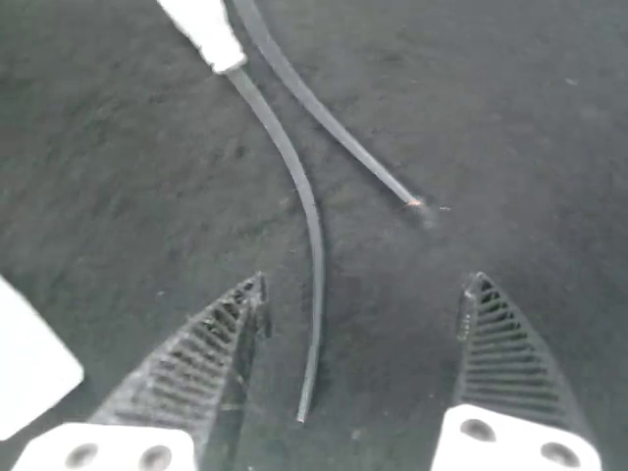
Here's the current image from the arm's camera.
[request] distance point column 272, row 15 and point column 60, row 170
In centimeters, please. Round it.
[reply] Estimated: 10 centimeters.
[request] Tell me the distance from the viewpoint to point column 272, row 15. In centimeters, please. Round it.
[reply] Close to 17 centimeters.
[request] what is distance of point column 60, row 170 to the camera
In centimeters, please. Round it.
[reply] That's 16 centimeters.
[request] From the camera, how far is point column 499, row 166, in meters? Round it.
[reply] About 0.17 meters from the camera.
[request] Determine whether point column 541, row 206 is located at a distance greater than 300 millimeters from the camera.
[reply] Nope.
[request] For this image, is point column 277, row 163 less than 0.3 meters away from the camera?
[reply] Yep.
